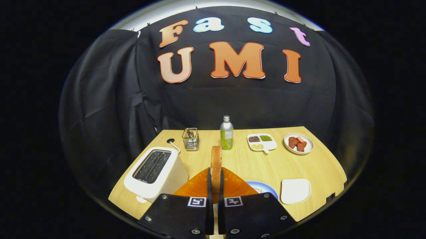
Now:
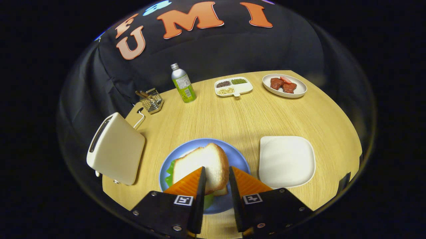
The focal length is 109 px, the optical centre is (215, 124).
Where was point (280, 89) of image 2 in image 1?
[295, 148]
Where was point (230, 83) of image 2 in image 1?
[259, 139]
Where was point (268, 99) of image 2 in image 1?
[286, 155]
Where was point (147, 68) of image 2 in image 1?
[183, 100]
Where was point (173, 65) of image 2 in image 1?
[226, 118]
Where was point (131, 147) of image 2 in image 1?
[183, 182]
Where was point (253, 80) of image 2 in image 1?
[276, 138]
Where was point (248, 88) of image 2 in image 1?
[273, 146]
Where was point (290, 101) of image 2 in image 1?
[301, 157]
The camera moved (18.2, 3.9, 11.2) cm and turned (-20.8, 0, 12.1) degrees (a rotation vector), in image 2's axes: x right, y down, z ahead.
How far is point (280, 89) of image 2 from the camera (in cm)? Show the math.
Same point in image 1: (295, 148)
Lens distortion: too large to triangulate
Estimated depth: about 37.3 cm
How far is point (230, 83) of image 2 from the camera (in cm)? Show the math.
Same point in image 1: (259, 139)
Lens distortion: too large to triangulate
Estimated depth: about 47.9 cm
